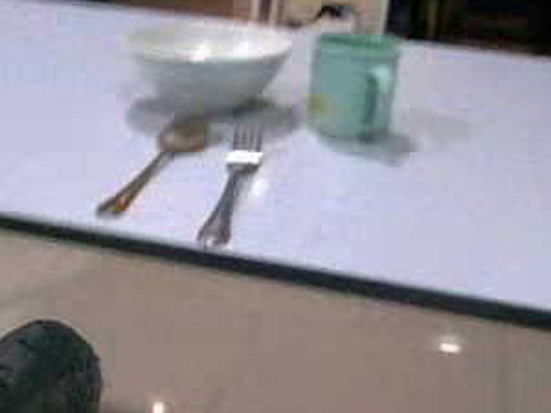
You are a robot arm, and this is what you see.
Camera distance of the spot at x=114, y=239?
About 48.1 cm from the camera.
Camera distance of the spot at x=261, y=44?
About 75.8 cm from the camera.
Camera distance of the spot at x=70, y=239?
About 48.7 cm from the camera.
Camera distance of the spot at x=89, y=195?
About 52.3 cm from the camera.
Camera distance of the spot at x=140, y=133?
About 63.4 cm from the camera.
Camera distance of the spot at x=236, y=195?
About 53.8 cm from the camera.
